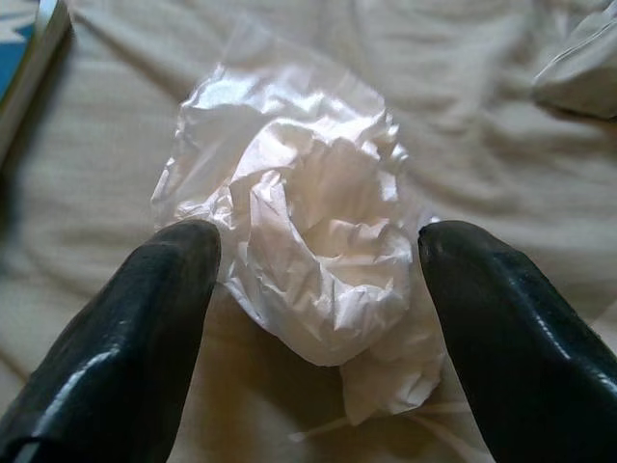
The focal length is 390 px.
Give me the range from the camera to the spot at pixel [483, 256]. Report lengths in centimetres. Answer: 7.3 centimetres
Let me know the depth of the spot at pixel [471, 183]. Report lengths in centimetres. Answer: 14.3 centimetres
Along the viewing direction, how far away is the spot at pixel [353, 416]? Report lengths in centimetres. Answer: 10.3 centimetres
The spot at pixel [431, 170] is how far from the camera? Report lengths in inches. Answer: 5.6 inches
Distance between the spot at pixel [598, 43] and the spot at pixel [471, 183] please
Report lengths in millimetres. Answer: 81 millimetres
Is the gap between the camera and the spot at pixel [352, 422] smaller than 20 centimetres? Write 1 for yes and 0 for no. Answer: 1
